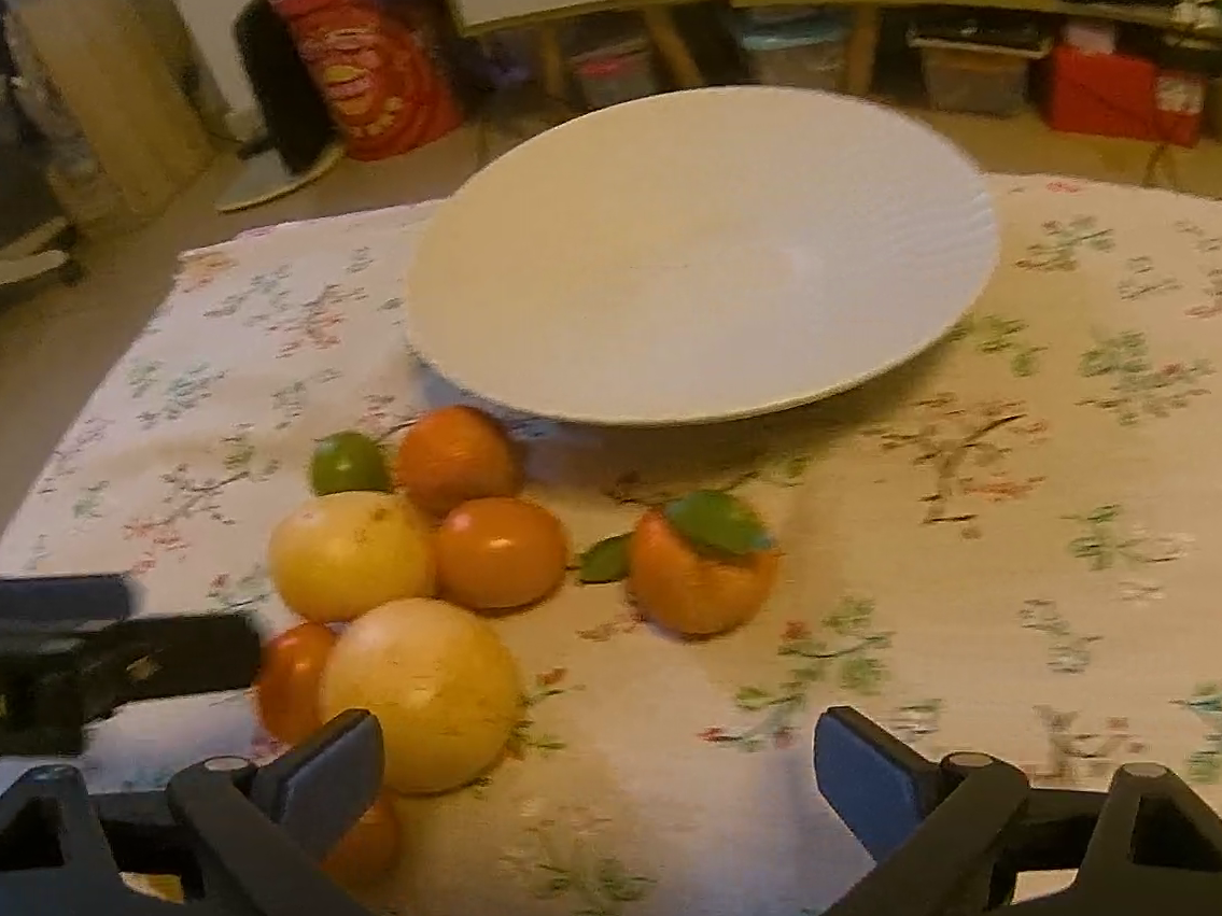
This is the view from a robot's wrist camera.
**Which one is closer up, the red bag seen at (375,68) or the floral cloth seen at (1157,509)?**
the floral cloth

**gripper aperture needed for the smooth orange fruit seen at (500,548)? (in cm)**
3.7 centimetres

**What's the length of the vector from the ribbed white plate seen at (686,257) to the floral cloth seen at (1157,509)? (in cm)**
20.0 centimetres

